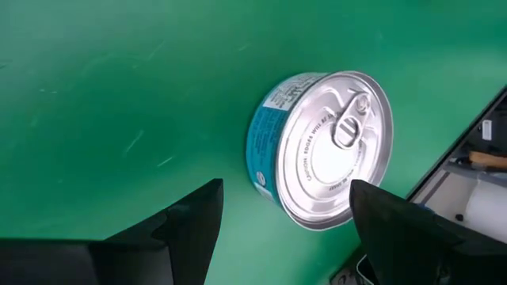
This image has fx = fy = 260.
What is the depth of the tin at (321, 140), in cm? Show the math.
Actual size ≈ 8.7 cm
Edges: (272, 201), (372, 79)
Size in pixels = sqrt((372 - 272)^2 + (201 - 79)^2) = 158 px
Distance from the camera = focal length * actual size / size in pixels = 260 * 8.7 / 158 = 14.3 cm
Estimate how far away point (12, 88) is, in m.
0.087
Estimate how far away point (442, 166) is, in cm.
26.9
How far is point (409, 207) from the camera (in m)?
0.075
